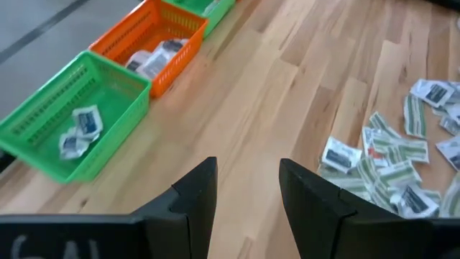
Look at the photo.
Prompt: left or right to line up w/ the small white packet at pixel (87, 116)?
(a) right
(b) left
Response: (b)

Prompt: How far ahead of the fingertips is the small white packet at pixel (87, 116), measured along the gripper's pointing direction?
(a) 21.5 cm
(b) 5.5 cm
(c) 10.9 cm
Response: (a)

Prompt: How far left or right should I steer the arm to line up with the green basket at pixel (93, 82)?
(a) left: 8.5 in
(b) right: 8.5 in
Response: (a)

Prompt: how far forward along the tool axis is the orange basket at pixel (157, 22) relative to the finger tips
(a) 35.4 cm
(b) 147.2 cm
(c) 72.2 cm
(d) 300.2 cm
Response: (a)

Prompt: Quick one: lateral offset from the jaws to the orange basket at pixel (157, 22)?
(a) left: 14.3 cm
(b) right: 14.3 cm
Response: (a)

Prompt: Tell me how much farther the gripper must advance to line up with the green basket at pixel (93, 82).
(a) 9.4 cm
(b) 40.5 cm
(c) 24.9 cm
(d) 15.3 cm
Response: (c)

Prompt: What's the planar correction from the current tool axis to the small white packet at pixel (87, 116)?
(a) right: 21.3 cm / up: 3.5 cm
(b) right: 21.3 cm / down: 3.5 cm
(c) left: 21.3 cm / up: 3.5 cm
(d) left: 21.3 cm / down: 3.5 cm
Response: (d)

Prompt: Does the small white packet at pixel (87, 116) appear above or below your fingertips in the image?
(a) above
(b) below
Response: (a)

